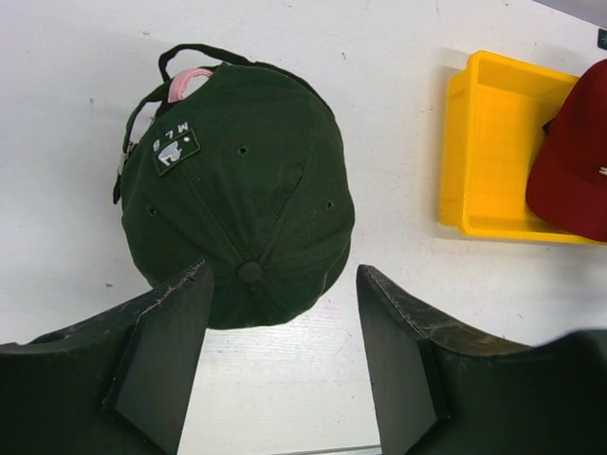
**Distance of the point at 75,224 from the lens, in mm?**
I'd say 403 mm.

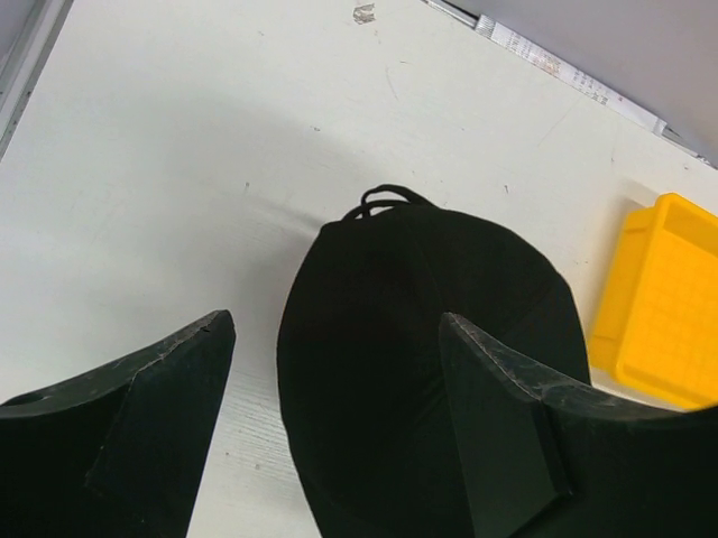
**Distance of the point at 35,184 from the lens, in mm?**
I'd say 415 mm.

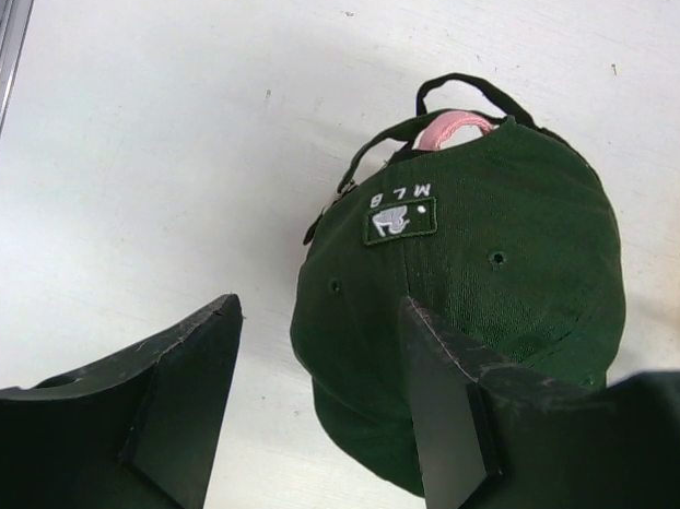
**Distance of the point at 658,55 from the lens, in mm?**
I'd say 395 mm.

